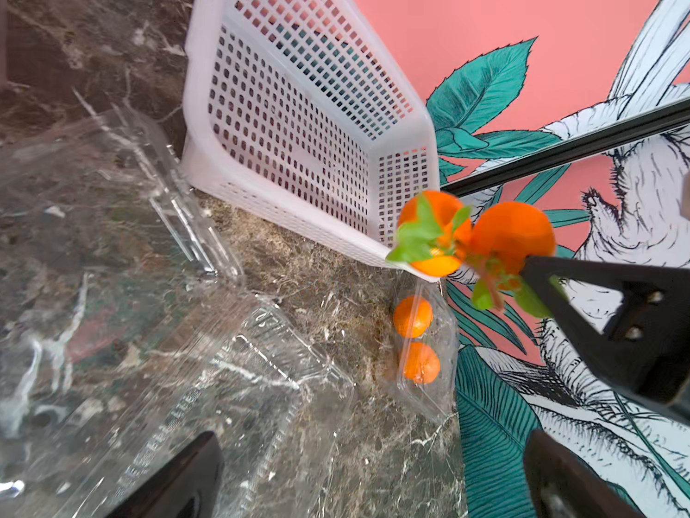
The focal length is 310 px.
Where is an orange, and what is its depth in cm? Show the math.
Location: (412, 316)
Endpoints: (400, 335), (424, 299)
Apparent span = sqrt((424 - 400)**2 + (335 - 299)**2) = 43 px
Actual span ~ 6.1 cm
Depth = focal length * actual span / apparent span = 310 * 6.1 / 43 = 44.0 cm
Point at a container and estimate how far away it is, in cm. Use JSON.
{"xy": [107, 344], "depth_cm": 21.2}
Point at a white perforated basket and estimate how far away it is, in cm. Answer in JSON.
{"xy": [310, 142], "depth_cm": 40.4}
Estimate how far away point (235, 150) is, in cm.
30.9
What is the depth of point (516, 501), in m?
0.63
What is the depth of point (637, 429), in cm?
54.0
